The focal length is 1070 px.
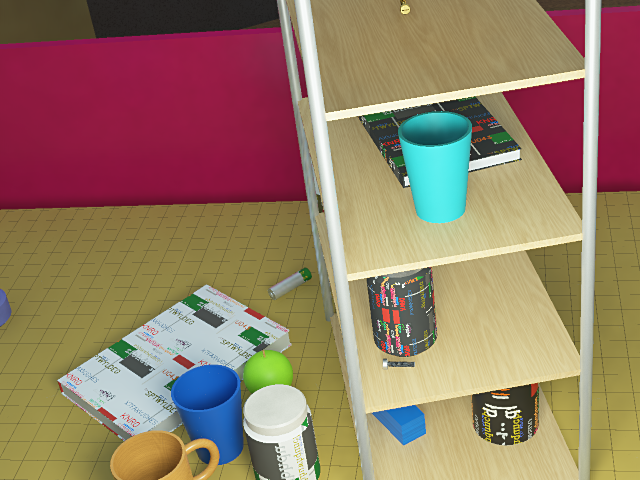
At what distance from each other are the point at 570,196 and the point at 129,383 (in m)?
0.710

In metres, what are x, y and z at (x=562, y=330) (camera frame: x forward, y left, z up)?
(1.083, -0.246, -0.092)

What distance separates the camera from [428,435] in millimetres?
1206

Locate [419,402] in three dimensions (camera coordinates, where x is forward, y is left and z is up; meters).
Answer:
(1.029, -0.096, -0.157)

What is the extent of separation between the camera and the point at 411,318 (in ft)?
3.427

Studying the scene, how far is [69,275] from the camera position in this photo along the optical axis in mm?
1580

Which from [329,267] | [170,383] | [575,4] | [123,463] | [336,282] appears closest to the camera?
[336,282]

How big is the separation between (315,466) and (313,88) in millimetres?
493

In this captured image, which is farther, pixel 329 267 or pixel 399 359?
pixel 329 267

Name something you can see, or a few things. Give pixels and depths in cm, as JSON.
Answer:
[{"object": "mug", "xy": [160, 457], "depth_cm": 117.5}, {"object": "battery", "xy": [289, 283], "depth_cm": 146.8}]

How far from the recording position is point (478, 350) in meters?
1.073

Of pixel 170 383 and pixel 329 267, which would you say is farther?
pixel 170 383

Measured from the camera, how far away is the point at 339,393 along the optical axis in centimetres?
129.3

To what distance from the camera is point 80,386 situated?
52.22 inches

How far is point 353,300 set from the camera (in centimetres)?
116.8

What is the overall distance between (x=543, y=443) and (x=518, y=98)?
626 mm

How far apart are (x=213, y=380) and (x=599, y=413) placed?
0.442 meters

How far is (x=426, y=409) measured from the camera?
1.241 metres
